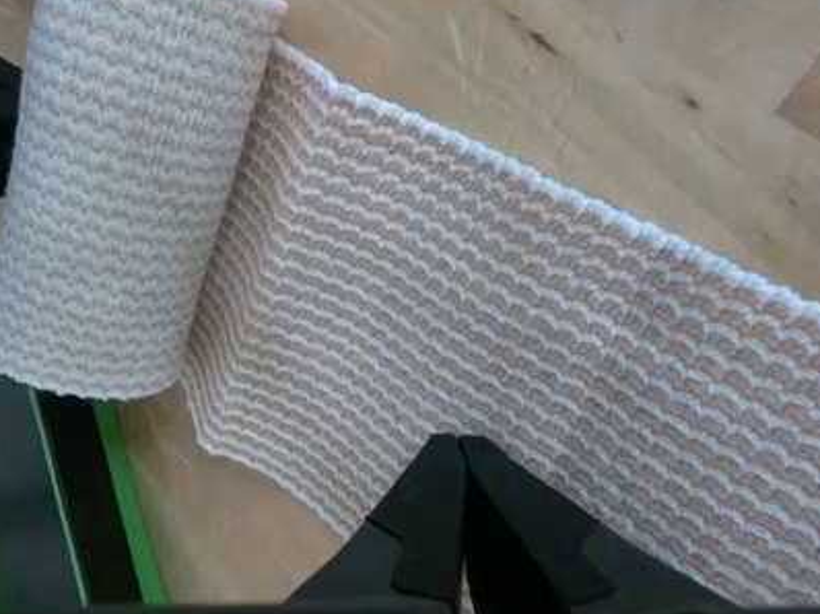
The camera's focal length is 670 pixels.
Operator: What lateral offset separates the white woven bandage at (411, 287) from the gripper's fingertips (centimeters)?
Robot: left: 0.9 centimeters
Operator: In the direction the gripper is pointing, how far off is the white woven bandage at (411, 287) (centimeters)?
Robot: 1.0 centimeters
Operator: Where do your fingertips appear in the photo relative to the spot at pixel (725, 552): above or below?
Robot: above
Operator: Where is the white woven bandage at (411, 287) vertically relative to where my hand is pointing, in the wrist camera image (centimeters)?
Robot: up: 2.7 centimeters
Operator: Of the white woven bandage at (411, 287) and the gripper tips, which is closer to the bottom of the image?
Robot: the gripper tips
